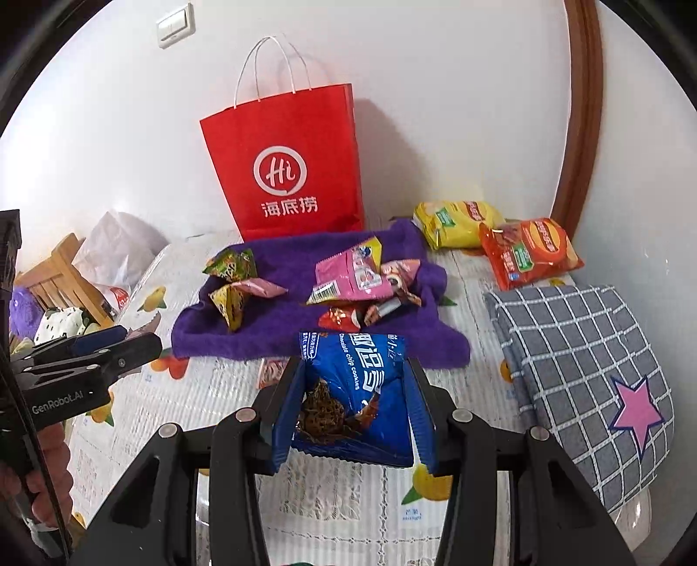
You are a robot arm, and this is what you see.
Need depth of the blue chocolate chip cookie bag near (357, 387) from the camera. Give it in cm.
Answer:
11.0 centimeters
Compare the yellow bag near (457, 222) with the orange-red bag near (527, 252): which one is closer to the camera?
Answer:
the orange-red bag
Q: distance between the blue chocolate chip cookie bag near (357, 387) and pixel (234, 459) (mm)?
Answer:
64 millimeters
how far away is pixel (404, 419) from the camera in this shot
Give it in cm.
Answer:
10.5 centimeters
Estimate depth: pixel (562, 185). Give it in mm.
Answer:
432 millimeters
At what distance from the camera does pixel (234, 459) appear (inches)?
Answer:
2.2 inches
